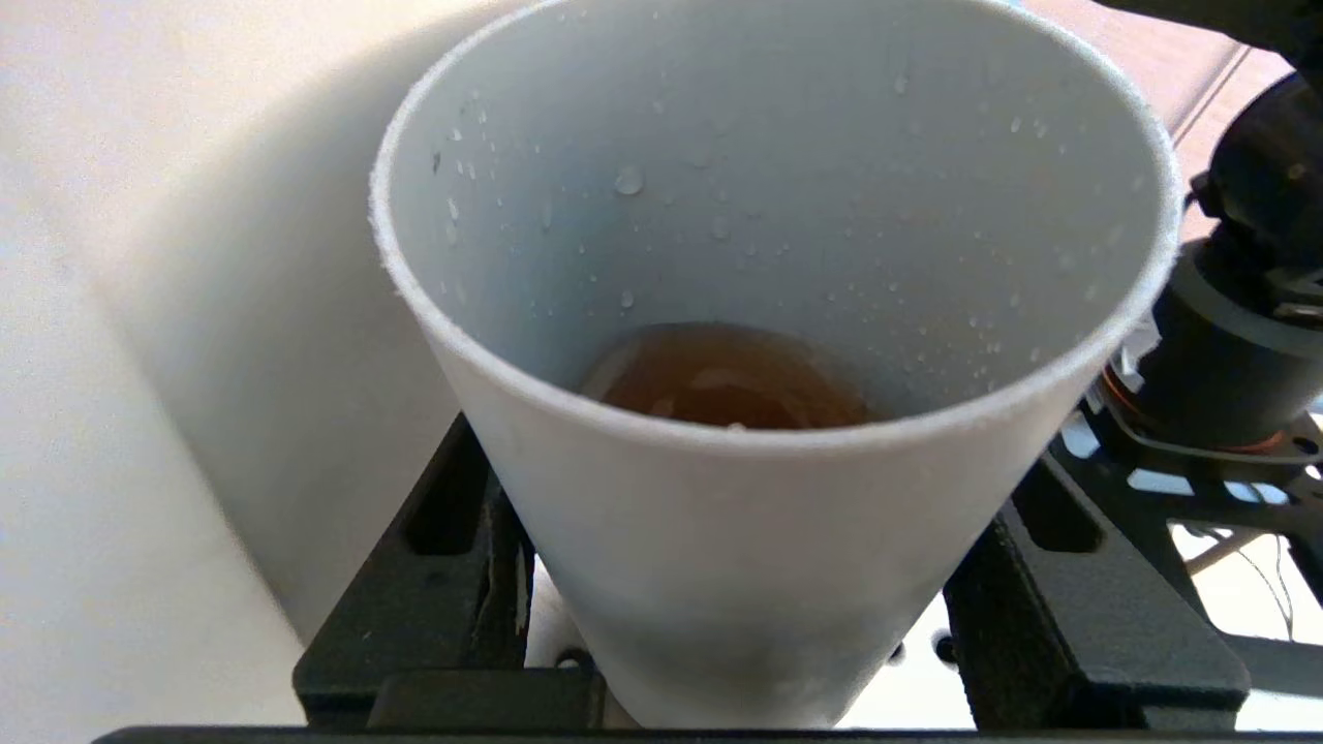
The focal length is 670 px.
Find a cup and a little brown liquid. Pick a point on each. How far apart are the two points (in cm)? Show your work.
Cup: at (856, 174), depth ≈ 10.4 cm
Little brown liquid: at (700, 368), depth ≈ 12.8 cm
Offset in the image plane ≈ 3.7 cm
Depth offset = 12.8 − 10.4 = 2.4 cm
Distance = √(offset in the image plane² + depth offset²) = √(3.7² + 2.4²) = 4.4 cm
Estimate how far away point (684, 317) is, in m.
0.130
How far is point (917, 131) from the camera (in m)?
0.094
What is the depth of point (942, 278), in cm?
10.1
